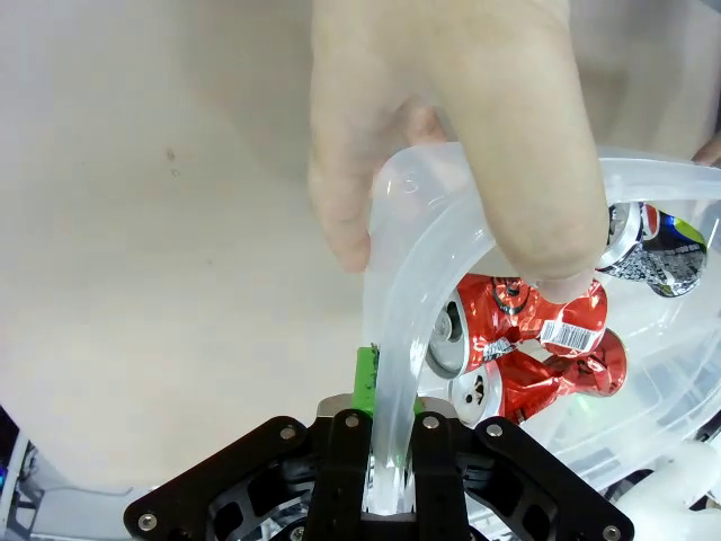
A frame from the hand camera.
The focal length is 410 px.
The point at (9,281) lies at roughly 26.9 cm from the camera.
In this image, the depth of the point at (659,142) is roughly 34.0 cm.
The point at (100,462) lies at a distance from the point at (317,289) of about 39.6 cm.
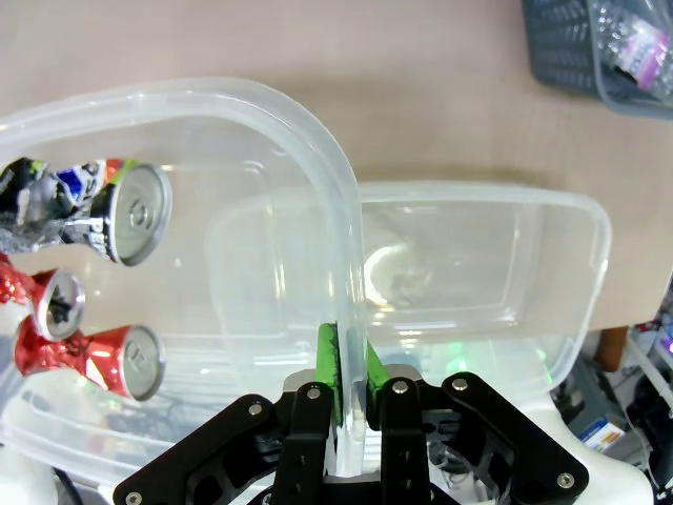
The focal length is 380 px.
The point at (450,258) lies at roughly 37.9 cm from the camera.
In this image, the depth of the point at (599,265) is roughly 27.1 cm.
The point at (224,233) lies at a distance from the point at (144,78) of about 17.3 cm.
